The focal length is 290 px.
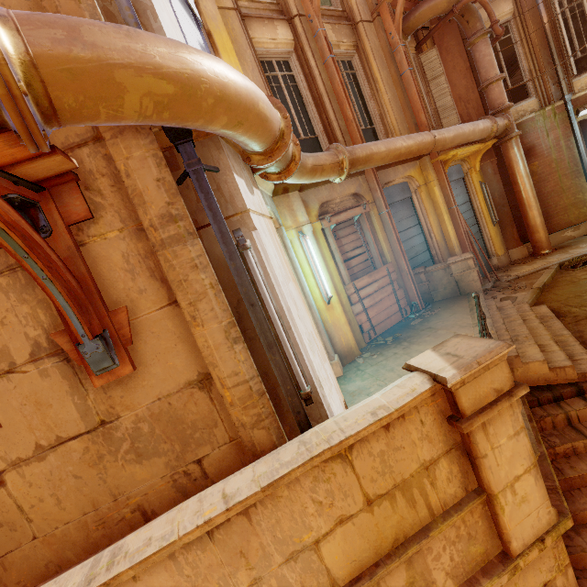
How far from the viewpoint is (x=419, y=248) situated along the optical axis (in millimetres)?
8695

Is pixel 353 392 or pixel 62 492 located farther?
pixel 353 392

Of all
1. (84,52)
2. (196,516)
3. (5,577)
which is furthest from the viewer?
(5,577)

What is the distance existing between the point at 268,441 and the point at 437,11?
1197cm

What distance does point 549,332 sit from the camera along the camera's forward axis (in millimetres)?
5543

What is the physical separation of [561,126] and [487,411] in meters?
12.3

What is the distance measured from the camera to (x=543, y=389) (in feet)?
14.6

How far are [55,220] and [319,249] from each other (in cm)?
486

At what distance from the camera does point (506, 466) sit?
260 cm

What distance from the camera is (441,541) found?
8.32 ft

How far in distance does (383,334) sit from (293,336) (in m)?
4.98

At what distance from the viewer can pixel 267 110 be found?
2.73 metres

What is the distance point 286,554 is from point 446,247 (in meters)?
8.85

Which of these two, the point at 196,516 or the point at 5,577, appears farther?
the point at 5,577

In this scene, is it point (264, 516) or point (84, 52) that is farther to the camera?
point (264, 516)

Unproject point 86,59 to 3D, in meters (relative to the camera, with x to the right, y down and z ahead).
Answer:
(-1.08, -1.23, 1.54)

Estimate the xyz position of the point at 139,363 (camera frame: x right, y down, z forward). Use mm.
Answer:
(-1255, 573, 2398)

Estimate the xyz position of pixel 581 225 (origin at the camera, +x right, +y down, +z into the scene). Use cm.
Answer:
(1008, -239, 1026)

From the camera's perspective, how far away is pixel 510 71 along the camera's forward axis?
607 inches

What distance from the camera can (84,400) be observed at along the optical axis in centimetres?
234

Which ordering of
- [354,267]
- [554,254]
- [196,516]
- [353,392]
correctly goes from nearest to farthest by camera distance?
[196,516], [353,392], [354,267], [554,254]

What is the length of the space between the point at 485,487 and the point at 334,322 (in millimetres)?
4019

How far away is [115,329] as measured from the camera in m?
2.30
